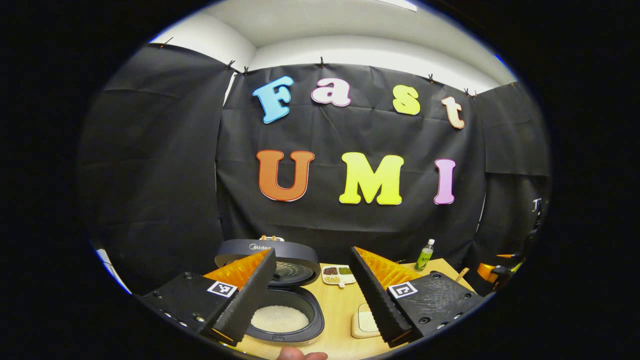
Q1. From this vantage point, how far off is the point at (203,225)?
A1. Approximately 687 mm

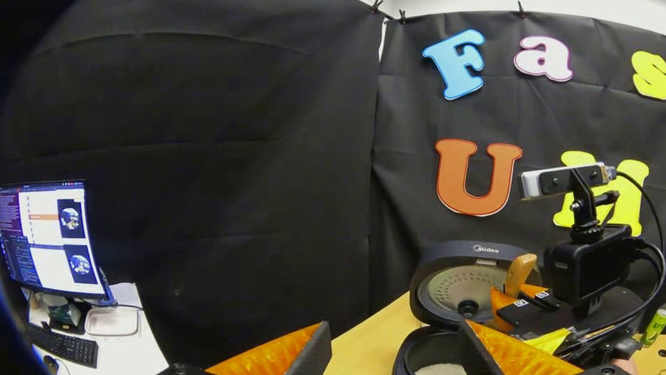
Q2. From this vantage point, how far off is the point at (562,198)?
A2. Approximately 652 mm

